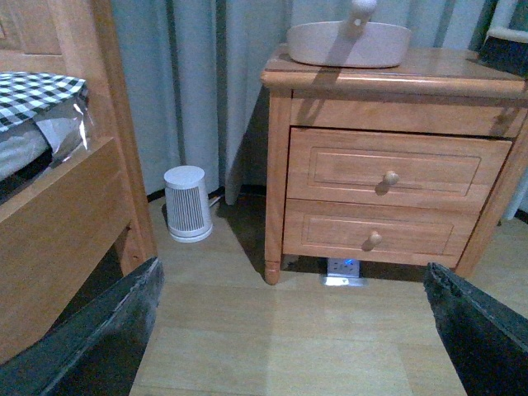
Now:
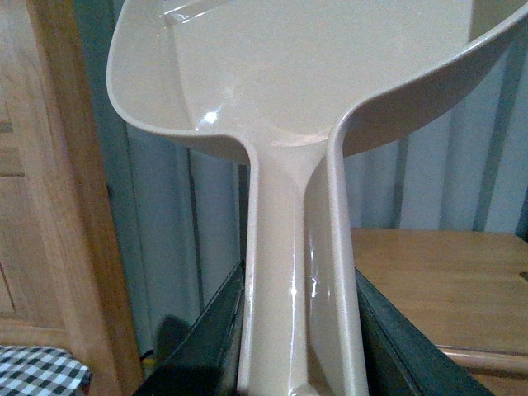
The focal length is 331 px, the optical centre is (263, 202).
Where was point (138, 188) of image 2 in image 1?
hidden
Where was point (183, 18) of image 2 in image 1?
out of view
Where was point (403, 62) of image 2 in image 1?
out of view
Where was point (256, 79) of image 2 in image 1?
out of view
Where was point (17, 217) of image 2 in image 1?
out of view
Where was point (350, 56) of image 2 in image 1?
out of view
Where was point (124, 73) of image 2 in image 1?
out of view
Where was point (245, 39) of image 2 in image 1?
out of view
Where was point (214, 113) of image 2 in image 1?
out of view
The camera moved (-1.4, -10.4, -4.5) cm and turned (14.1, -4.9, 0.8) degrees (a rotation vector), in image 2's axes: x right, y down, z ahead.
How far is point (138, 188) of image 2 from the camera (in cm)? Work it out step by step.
In image 1: hidden, so can't triangulate
Estimated depth ≈ 80.9 cm
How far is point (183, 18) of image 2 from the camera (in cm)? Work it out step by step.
In image 1: out of view, so can't triangulate
Estimated depth ≈ 23.3 cm
